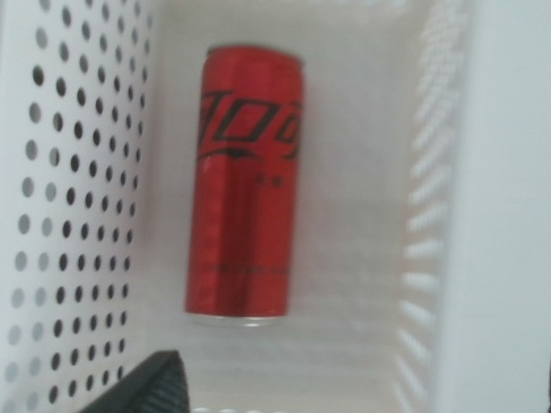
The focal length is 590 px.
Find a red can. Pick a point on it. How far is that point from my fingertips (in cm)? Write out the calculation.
Where the fingertips would meet: pixel (374, 392), depth ≈ 11.9 cm
Red can: pixel (247, 184), depth ≈ 28.0 cm
Forward = object depth − fingertip depth = 28.0 − 11.9 = 16.1 cm
Right of the fingertips ≈ -5.4 cm
Down from the fingertips ≈ -5.6 cm
Straight-line distance = √(forward² + right² + down²) = √(16.1² + (-5.4)² + (-5.6)²) = 17.9 cm
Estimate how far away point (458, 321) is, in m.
0.339
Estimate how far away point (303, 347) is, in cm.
32.6
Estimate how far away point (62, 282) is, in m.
0.250
